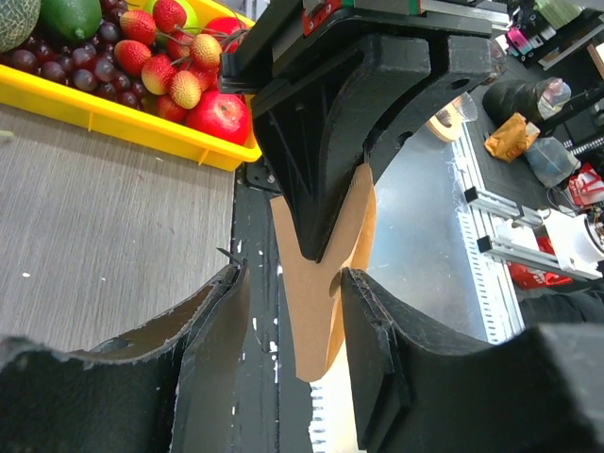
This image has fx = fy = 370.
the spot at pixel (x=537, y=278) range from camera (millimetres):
2182
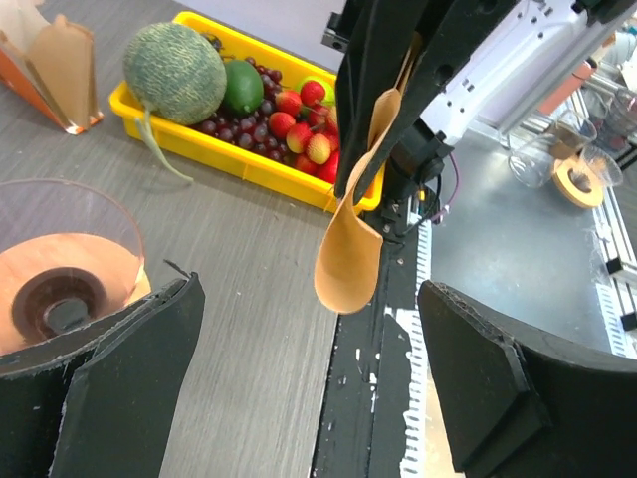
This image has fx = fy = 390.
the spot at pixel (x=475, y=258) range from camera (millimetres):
628
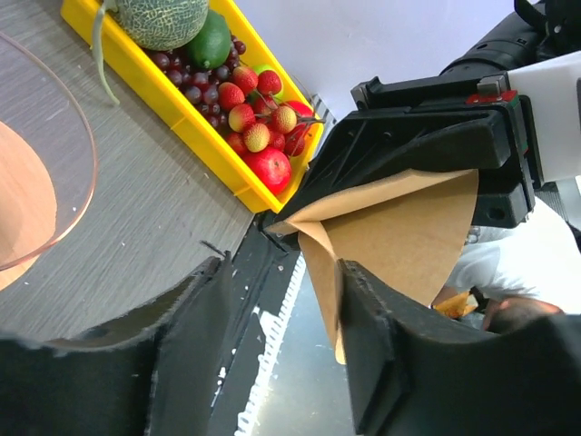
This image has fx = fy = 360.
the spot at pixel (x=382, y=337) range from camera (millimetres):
79
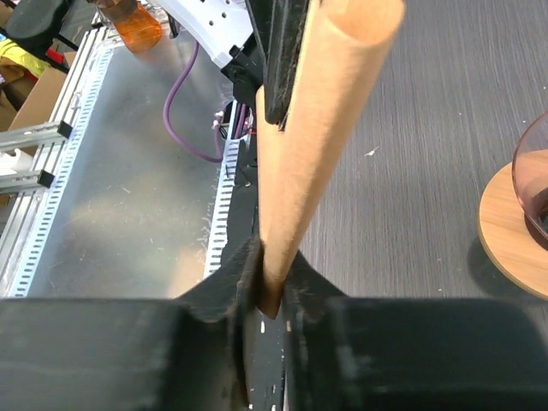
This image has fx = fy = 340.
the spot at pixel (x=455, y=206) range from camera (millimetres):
401
